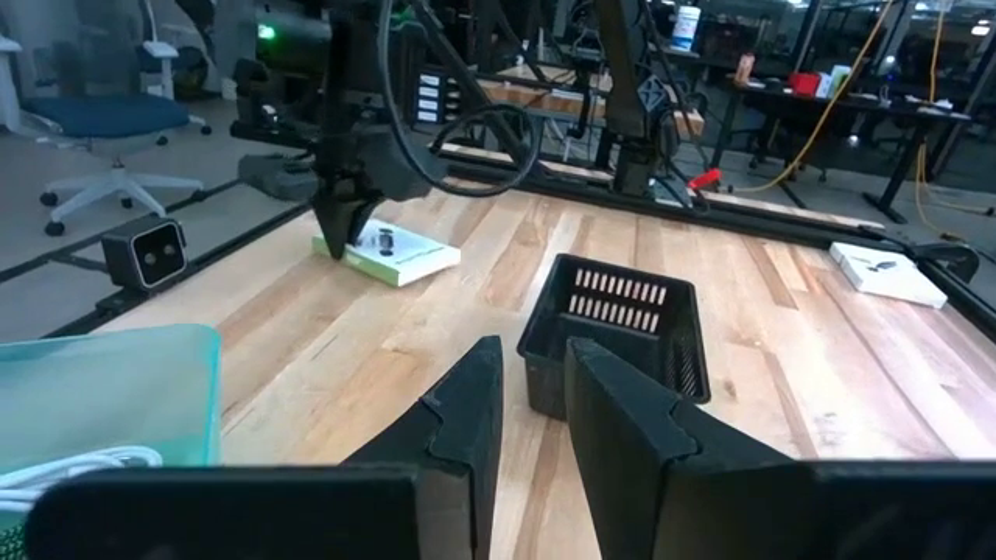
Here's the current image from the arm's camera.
lateral correction for the black bin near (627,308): right
the white-and-green cardboard card-reader box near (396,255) distance from fingertips: 14.7 inches
fingertips to the black bin along approach axis: 11.4 inches
